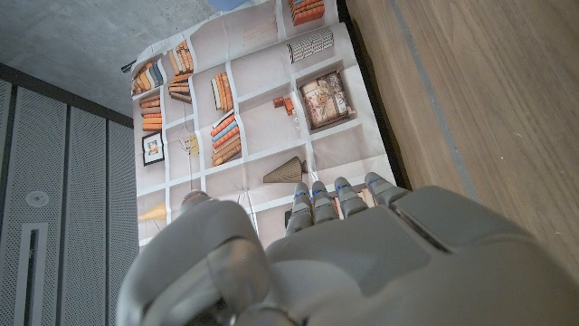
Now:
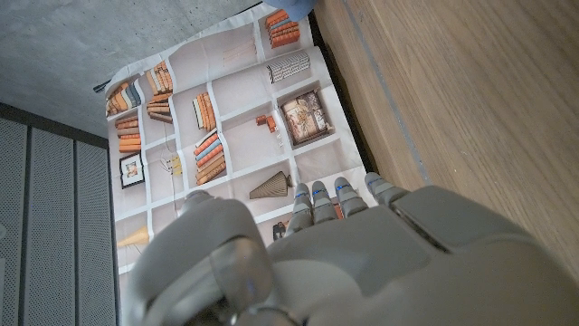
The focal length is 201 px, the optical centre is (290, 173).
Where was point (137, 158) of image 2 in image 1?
[157, 136]
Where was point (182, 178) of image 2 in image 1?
[198, 159]
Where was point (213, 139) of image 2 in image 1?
[230, 121]
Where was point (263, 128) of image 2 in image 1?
[281, 110]
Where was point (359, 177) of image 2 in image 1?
[379, 167]
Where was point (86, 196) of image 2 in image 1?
[116, 172]
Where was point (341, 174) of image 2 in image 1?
[360, 162]
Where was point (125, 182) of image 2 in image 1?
[146, 159]
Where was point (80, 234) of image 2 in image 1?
[111, 206]
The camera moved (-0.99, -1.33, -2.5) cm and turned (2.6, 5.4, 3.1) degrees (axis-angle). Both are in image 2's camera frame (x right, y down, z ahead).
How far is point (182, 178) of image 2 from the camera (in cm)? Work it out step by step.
Match in image 1: (198, 159)
Lens distortion: small
Corrected for the turn = (198, 159) rotated by (-2.6, -5.4, -3.1) degrees = (174, 173)
Disparity in x = 174 - 182 = -8 px, too small to triangulate
Depth by eye ≈ 66.9 cm
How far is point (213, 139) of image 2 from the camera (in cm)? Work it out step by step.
Match in image 1: (230, 121)
Lens distortion: small
Corrected for the turn = (230, 121) rotated by (-2.6, -5.4, -3.1) degrees = (207, 133)
Disparity in x = 207 - 213 = -6 px, too small to triangulate
Depth by eye ≈ 67.0 cm
